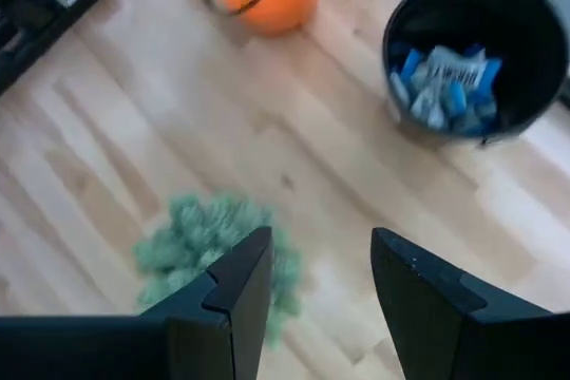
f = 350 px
### How should the TCP move, along its own three axes, to reach the black bucket @ 516,26? Round it. Write numbers in words.
right eighteen centimetres / up eight centimetres / forward twenty-four centimetres

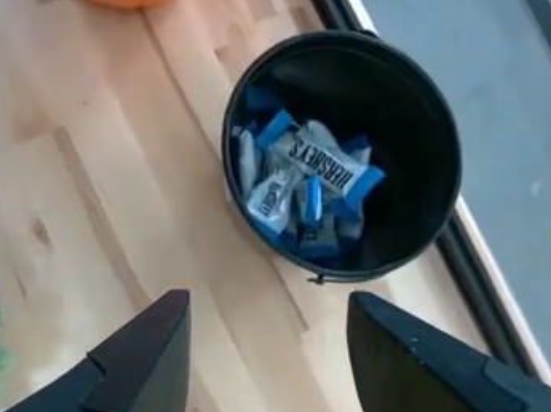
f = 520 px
### How should the TCP move, along its own three axes, to reach the black bucket @ 344,82? Round it. Write numbers in words.
right six centimetres / up three centimetres / forward twenty-six centimetres

